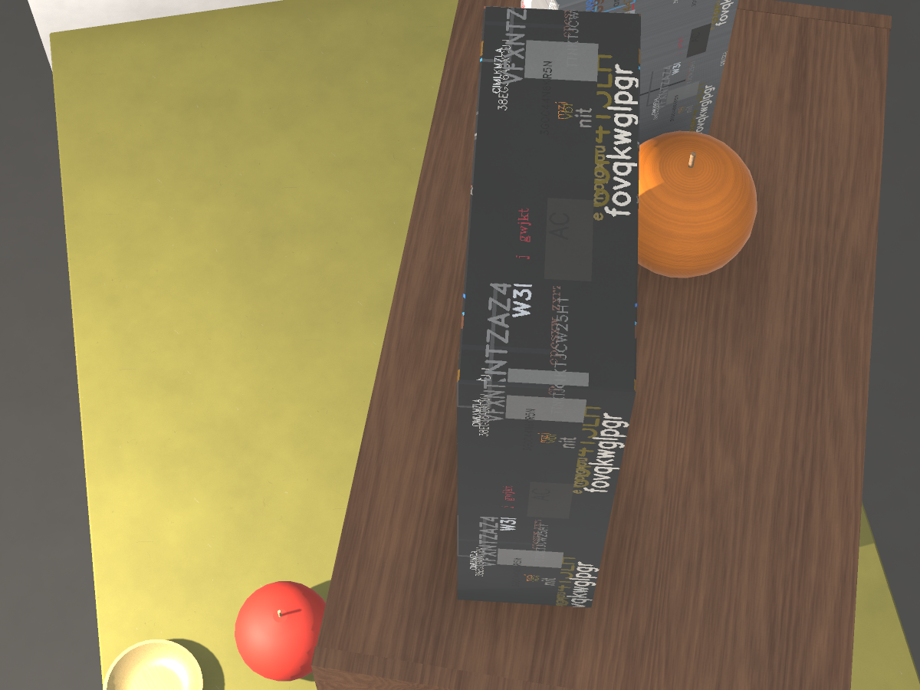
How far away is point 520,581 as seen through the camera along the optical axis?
749mm

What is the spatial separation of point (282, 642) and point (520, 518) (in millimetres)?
722

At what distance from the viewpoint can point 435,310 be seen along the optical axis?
0.851m

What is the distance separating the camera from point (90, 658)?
219.6cm

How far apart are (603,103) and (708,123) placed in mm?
235

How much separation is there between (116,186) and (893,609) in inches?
33.49

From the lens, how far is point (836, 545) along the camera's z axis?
789mm

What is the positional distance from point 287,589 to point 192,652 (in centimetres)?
11.6

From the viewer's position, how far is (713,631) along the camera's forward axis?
769 mm

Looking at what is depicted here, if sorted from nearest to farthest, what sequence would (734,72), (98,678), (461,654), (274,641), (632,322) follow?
(632,322)
(461,654)
(734,72)
(274,641)
(98,678)

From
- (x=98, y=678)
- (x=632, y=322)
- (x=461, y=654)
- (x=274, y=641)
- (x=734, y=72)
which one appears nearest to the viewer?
(x=632, y=322)

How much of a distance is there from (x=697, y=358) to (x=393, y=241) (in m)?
0.828

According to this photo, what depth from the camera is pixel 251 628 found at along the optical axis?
1.373 metres

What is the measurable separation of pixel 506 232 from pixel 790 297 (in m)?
0.289

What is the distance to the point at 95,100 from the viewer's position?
171.9cm

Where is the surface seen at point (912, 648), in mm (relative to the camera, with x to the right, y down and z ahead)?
(601, 403, 2203)

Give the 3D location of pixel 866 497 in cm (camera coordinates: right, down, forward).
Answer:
(56.6, 21.2, 230.8)

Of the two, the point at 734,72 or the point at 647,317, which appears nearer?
the point at 647,317

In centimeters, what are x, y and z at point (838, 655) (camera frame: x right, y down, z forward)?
(17.4, 14.3, 76.3)

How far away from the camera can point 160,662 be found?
142.7cm

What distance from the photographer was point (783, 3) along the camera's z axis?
0.947m

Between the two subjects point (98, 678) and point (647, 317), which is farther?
point (98, 678)

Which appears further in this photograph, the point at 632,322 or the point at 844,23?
the point at 844,23
